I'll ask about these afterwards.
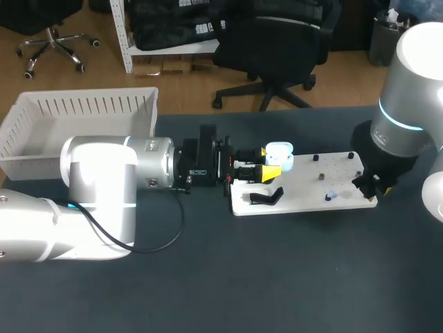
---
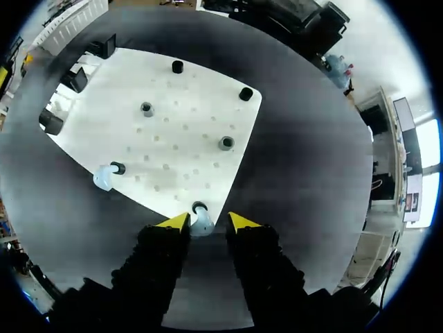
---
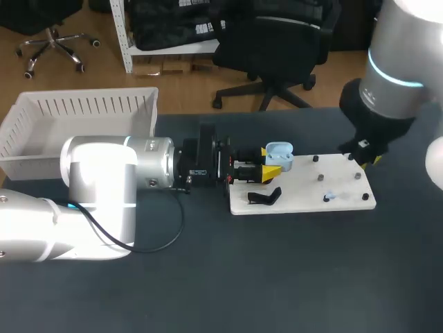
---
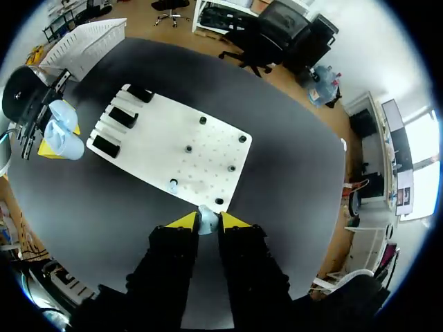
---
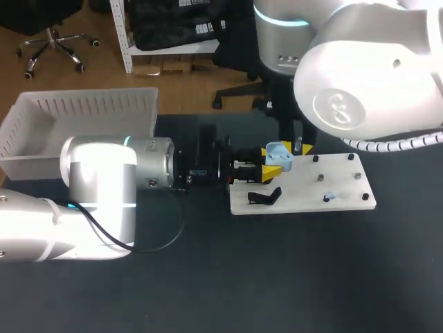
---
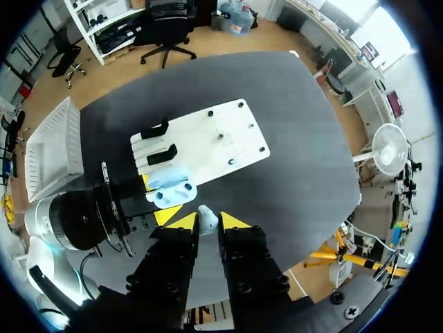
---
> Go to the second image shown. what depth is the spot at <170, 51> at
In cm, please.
14.9 cm.
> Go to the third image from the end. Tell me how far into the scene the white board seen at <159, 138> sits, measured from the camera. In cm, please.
24.3 cm.
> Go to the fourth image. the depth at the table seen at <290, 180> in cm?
28.8 cm.
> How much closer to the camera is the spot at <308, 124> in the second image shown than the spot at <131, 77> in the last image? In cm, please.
97.3 cm.
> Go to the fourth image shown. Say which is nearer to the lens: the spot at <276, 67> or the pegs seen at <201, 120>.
The pegs seen at <201, 120>.
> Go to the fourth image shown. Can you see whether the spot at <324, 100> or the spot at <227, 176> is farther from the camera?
The spot at <324, 100>.
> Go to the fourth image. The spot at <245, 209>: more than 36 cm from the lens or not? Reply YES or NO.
NO.
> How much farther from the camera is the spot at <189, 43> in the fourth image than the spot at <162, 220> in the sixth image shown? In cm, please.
111.0 cm.
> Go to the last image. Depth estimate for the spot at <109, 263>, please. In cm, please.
24.5 cm.
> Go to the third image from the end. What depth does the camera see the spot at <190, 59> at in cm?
30.4 cm.
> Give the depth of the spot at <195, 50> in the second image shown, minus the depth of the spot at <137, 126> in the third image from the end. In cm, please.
-8.3 cm.
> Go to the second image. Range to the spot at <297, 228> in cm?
14.4 cm.
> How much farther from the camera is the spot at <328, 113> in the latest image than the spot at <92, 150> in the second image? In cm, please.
27.8 cm.
